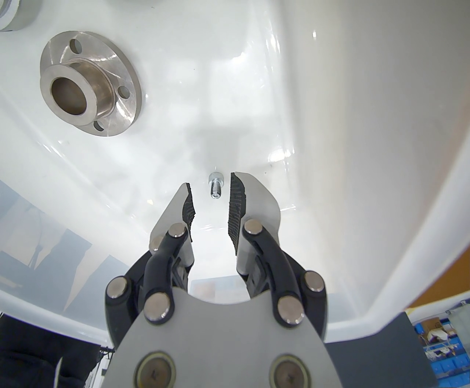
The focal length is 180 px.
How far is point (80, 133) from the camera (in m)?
0.122
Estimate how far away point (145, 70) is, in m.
0.097
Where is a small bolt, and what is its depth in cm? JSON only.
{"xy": [216, 178], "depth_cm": 14.3}
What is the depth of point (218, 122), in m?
0.116
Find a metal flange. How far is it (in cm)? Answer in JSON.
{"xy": [90, 86], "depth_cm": 8.2}
